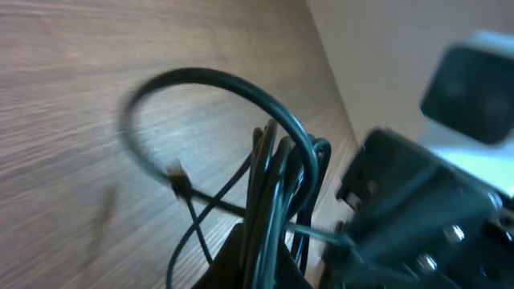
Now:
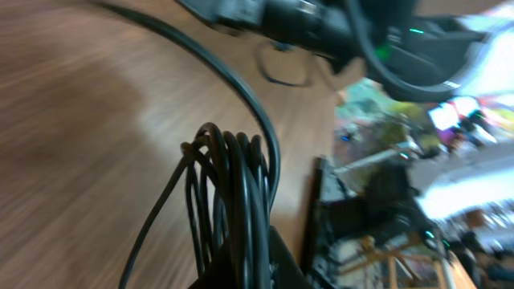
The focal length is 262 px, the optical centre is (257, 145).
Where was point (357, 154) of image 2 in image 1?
hidden
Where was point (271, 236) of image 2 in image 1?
on the gripper
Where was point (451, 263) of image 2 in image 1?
out of view
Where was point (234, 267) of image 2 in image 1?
on the gripper
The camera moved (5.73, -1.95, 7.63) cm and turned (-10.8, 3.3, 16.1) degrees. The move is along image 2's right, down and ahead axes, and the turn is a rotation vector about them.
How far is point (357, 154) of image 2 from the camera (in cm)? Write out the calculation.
Same point in image 1: hidden, so can't triangulate
Depth by eye ≈ 242.6 cm
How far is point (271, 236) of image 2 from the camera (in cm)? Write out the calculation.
Same point in image 1: it moves with the camera, so can't triangulate
Depth by eye ≈ 8.0 cm
